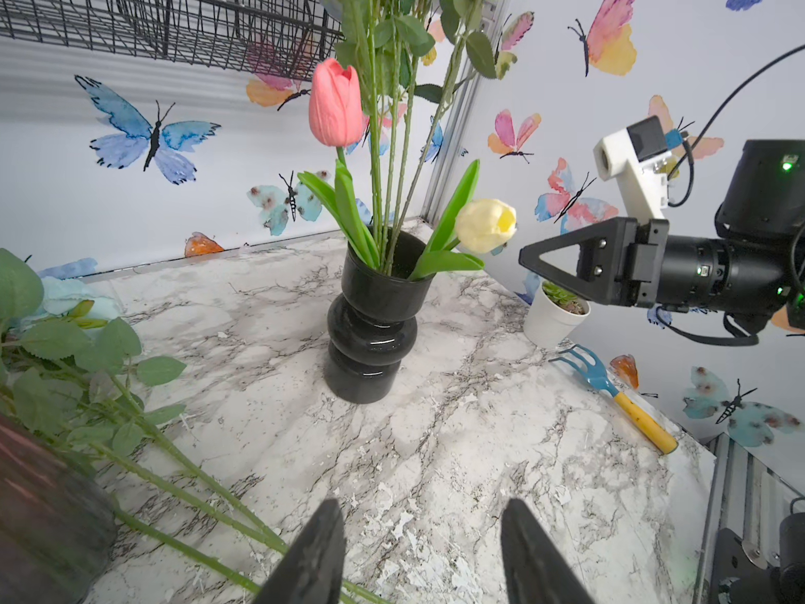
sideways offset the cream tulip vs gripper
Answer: 0.043 metres to the right
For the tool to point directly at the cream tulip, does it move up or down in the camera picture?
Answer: up
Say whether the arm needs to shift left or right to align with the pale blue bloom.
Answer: left
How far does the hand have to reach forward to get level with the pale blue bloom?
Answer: about 0.254 metres
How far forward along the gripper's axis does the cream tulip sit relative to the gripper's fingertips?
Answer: about 0.156 metres
